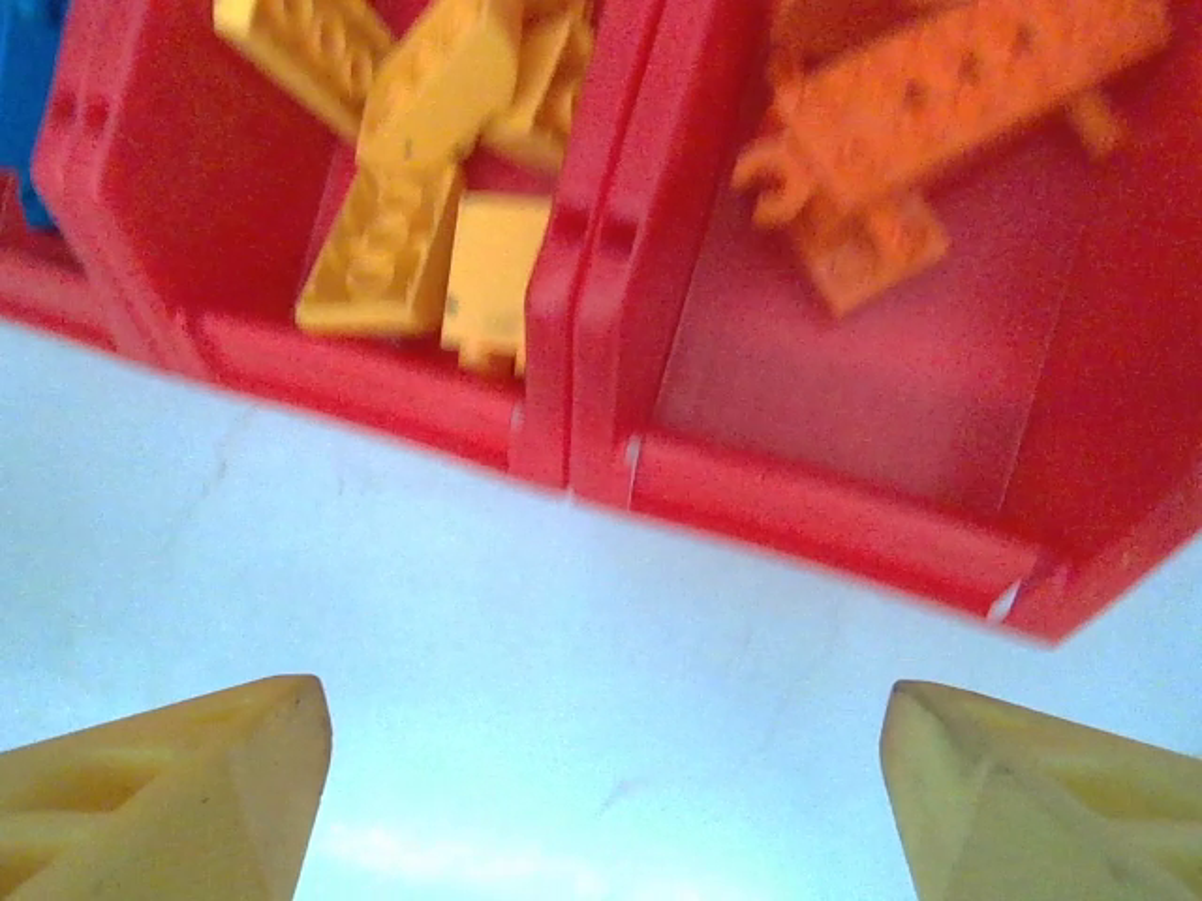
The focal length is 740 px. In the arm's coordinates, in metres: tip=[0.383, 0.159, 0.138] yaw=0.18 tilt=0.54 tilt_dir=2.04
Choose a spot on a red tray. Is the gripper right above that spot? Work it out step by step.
Red tray: pixel (979, 445)
Going straight down, the gripper lands at: (676, 585)
Offset right in the picture ~ 0.082 m
Offset up in the picture ~ 0.040 m
Picture right, in the arm's axes = (cos(yaw), sin(yaw)) = (cos(0.18), sin(0.18)) = (0.984, 0.179)
Picture up, in the arm's axes = (-sin(yaw), cos(yaw)) = (-0.179, 0.984)
Move = offset right * picture right + offset up * picture up = 0.082 * (0.984, 0.179) + 0.040 * (-0.179, 0.984) = (0.074, 0.054) m
New position = tip + move = (0.383, 0.159) + (0.074, 0.054) = (0.457, 0.213) m
Length of the move = sqrt(0.074**2 + 0.054**2) = 0.092 m
Lined up (within 0.02 m)? 0.092 >= 0.02, so no
